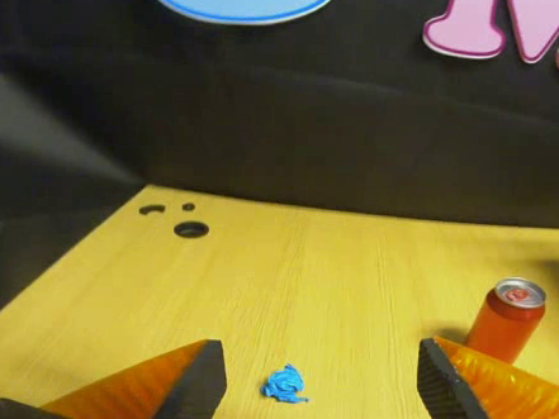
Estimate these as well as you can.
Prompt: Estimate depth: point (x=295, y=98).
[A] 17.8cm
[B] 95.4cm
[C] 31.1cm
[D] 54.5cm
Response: [D]

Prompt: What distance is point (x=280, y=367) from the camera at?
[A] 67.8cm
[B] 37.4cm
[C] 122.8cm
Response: [B]

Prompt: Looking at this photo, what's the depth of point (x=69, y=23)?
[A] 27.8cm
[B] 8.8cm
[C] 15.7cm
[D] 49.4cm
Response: [D]

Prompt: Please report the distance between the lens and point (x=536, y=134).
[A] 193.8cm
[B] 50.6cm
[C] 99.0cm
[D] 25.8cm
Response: [B]

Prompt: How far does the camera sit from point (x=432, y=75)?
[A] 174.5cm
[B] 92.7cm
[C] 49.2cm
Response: [C]

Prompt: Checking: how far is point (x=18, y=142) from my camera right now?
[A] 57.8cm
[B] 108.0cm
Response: [A]

